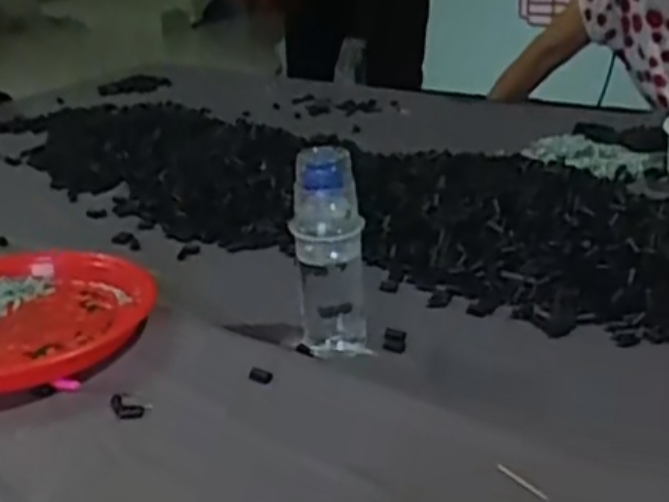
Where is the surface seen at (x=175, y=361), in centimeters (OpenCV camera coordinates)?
(-13.5, 9.4, 73.7)

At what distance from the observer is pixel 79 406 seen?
2.303ft

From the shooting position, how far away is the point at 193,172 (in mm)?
1160

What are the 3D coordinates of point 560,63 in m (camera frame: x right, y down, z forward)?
(0.394, -0.328, 1.524)

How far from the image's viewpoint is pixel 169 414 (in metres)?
0.681

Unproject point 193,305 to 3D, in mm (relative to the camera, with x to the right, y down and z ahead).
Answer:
(-151, 58, 933)

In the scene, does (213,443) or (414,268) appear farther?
(414,268)

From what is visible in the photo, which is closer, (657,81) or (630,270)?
(630,270)

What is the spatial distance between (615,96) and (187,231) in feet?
3.179

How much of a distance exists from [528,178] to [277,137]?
39.1 cm

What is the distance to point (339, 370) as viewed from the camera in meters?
0.758

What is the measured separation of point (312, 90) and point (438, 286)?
2.593ft

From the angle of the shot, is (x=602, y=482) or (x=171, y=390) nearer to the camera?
(x=602, y=482)

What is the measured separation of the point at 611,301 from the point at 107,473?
47.5cm

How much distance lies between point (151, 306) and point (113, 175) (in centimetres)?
45.3

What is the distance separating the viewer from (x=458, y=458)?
617 millimetres

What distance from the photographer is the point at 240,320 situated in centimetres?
89.4

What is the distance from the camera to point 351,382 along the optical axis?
73.1cm

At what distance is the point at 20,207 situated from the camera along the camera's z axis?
1179 millimetres

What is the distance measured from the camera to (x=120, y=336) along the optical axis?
756 millimetres

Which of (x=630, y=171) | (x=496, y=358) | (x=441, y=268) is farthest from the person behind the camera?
(x=630, y=171)

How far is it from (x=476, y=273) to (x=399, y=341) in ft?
0.463

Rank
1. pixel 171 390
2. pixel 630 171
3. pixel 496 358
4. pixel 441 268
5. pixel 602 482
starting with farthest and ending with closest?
1. pixel 630 171
2. pixel 441 268
3. pixel 496 358
4. pixel 171 390
5. pixel 602 482
